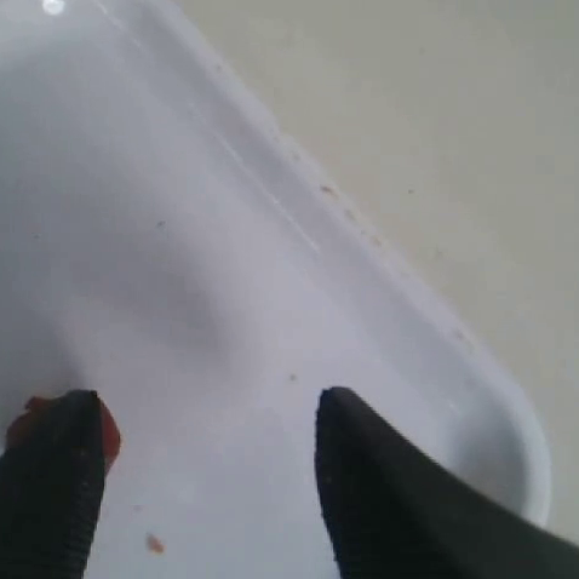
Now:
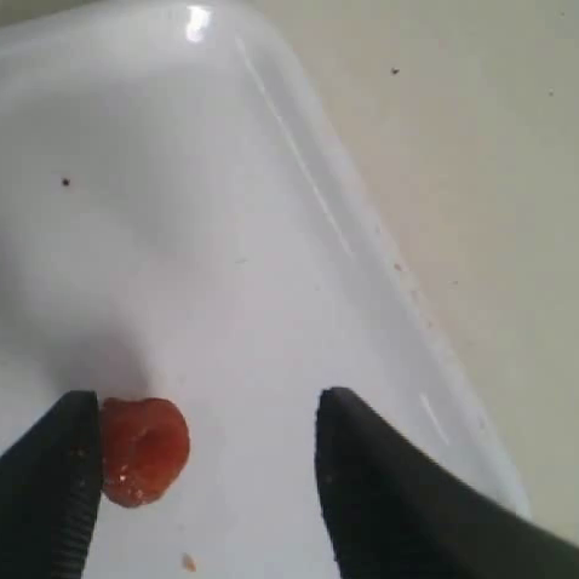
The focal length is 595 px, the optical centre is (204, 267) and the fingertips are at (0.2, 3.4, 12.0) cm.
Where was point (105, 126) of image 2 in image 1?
out of view
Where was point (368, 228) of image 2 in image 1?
[288, 159]
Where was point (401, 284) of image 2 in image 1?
[336, 208]
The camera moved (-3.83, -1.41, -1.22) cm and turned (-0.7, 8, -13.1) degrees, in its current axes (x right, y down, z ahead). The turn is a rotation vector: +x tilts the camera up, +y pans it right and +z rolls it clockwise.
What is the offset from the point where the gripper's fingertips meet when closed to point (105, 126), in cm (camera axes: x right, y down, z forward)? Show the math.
In image 1: out of view, so can't triangulate
Depth by eye: about 16.5 cm
Right of the camera = (x - centre x) * depth / focal length = (105 - 204) * 16.5 / 595 = -2.7 cm
Down from the camera = (y - centre y) * depth / focal length = (126 - 267) * 16.5 / 595 = -3.9 cm
Offset = (right, down, depth) - fingertips = (-2.7, -3.9, 16.5) - (0.2, 3.4, 12.0) = (-2.9, -7.3, 4.5) cm
Would closing now pinch that exact spot? no
